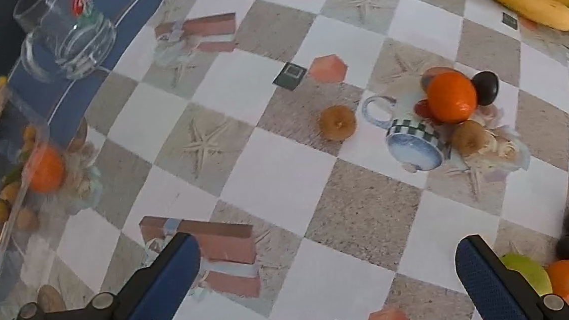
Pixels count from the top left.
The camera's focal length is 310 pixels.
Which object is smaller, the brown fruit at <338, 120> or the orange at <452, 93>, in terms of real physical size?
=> The brown fruit
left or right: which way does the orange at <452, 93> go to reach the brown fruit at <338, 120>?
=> Left
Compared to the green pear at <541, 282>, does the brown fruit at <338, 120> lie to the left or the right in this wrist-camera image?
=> Left
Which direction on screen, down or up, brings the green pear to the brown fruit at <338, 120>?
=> Up
